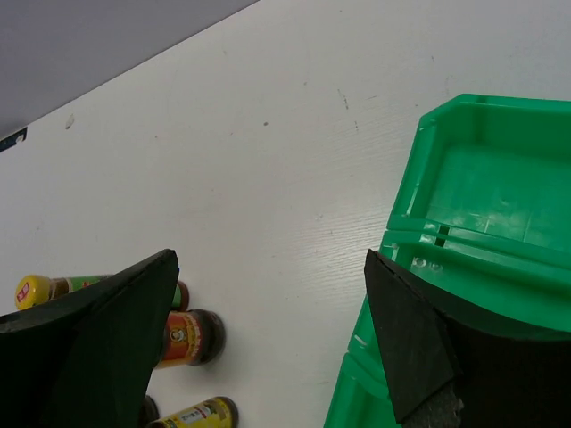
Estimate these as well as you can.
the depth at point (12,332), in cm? 6.3 centimeters
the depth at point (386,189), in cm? 37.9 centimeters
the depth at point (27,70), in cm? 63.5 centimeters
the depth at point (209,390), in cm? 41.9 centimeters
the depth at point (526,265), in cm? 24.2 centimeters
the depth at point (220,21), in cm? 56.3 centimeters
